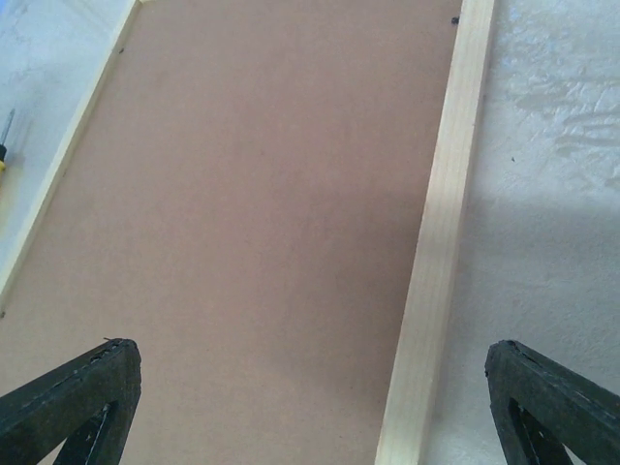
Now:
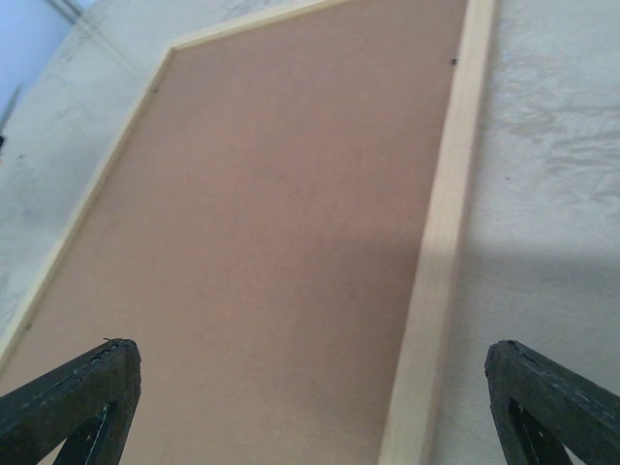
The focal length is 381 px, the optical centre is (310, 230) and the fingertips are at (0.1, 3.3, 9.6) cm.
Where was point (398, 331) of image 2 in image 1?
[396, 322]
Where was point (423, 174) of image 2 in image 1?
[421, 154]
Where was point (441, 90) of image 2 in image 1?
[441, 54]
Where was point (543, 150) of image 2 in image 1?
[553, 127]
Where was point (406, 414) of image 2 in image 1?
[402, 420]
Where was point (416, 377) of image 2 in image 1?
[412, 380]
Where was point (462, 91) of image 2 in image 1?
[465, 56]
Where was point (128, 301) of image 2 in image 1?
[105, 291]
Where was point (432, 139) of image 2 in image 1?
[431, 111]
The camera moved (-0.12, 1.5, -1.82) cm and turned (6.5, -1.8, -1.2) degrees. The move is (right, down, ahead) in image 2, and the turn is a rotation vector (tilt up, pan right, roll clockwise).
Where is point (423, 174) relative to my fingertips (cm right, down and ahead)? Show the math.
In image 1: (421, 154)
Lens distortion: small
Without the rotation = (421, 154) rotated by (-6.5, 1.8, 1.2) degrees = (433, 200)
Disparity in y = 200 - 174 = 26 px
Pixels from centre = 200 - 230 = -30 px
Depth = (focal length · move down - pixels from centre · move ahead) / disparity = (381 · 1.5 - (-30) · (-1.82)) / 26 = (571.5 - 54.6) / 26 = 516.9 / 26 = 19.9 cm
Right of the camera = (x - centre x) · depth / focal length = (423 - 310) · 19.9 / 381 = 5.9 cm
Down from the camera = (y - centre y) · depth / focal length = (174 - 230) · 19.9 / 381 = -2.9 cm
From the fingertips = (right, down, depth) - fingertips = (5.9, -2.9, 19.9) - (0.1, 3.3, 9.6) = (5.8, -6.2, 10.3) cm
Would closing now pinch that exact spot? no
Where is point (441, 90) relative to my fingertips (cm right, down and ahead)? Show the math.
In image 1: (441, 54)
Lens distortion: small
Without the rotation = (441, 54) rotated by (-6.5, 1.8, 1.2) degrees = (452, 105)
Disparity in y = 105 - 90 = 15 px
Pixels from centre = 105 - 230 = -125 px
Depth = (focal length · move down - pixels from centre · move ahead) / disparity = (381 · 1.5 - (-125) · (-1.82)) / 15 = (571.5 - 227.5) / 15 = 344 / 15 = 22.9 cm
Right of the camera ≈ 8.0 cm
Down from the camera ≈ -8.5 cm
From the fingertips = (right, down, depth) - fingertips = (8.0, -8.5, 22.9) - (0.1, 3.3, 9.6) = (7.9, -11.8, 13.3) cm
Would closing now pinch that exact spot? no
